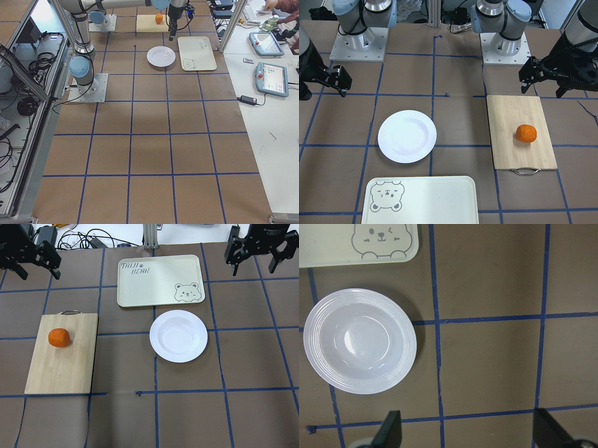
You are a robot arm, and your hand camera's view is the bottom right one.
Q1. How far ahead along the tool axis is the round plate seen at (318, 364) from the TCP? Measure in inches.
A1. 11.1 in

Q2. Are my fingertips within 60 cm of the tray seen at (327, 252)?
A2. yes

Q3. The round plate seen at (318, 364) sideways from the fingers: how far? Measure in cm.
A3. left by 28.2 cm

